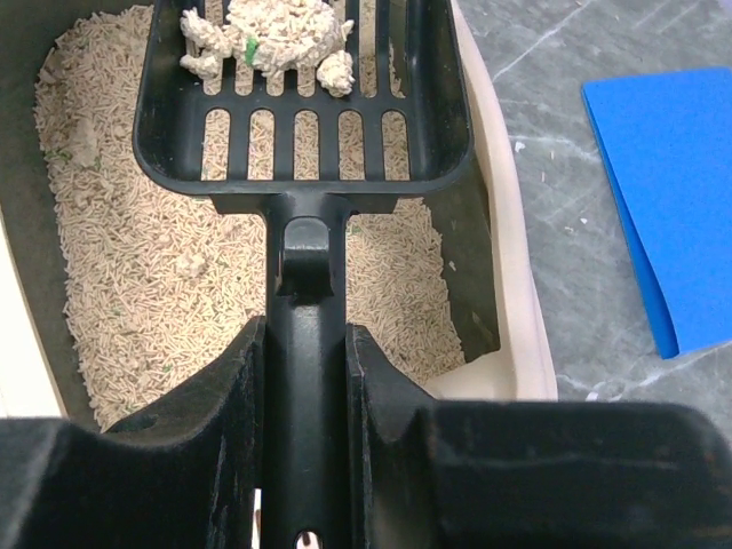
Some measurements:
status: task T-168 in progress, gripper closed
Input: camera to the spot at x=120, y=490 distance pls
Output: 4.5 centimetres.
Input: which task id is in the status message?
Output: the task id is T-168.
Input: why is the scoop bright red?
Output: it isn't, the scoop is black.
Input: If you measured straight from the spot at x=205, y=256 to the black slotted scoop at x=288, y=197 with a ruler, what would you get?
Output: Around 17.8 centimetres, point to point.
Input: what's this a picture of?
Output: it's a wrist-camera view of a gripper holding a black slotted scoop with pale clumps in it over a box of light-coloured litter.
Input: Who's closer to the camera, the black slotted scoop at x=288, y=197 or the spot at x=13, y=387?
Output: The black slotted scoop at x=288, y=197, by the look of it.
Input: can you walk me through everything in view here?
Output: a black slotted scoop holding some pale clumps is over a litter box filled with light, pellet-like litter. the box has a dark inside and a pale rim, and it sits on a grey marbled floor. a flat, bright blue item lies on the floor to the right, and dark gripper parts show along the bottom.
